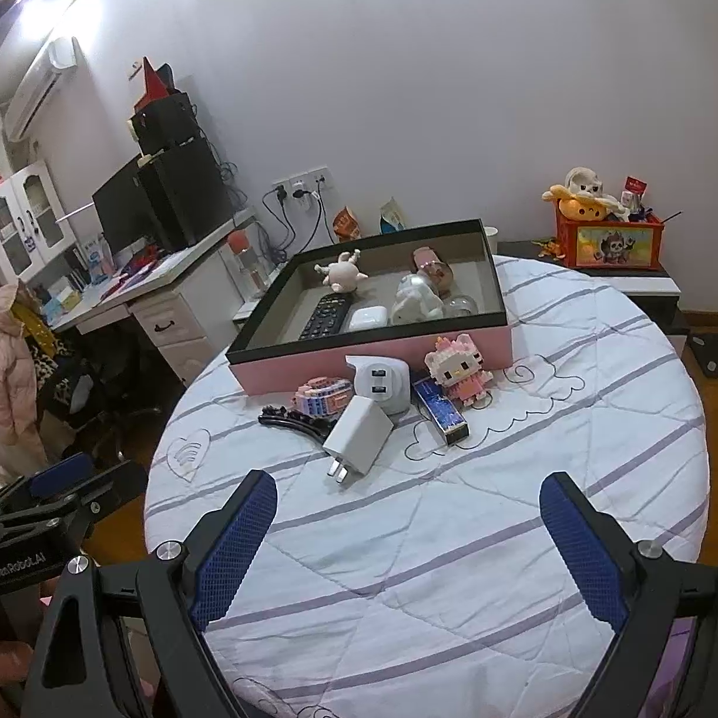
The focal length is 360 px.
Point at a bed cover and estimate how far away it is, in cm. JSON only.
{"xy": [410, 603], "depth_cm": 18.9}
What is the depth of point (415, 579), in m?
0.200
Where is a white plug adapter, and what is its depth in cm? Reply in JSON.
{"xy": [361, 430], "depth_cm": 26.3}
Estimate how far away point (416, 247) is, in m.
0.481
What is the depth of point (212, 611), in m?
0.062
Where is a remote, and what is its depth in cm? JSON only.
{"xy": [325, 322], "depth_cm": 41.2}
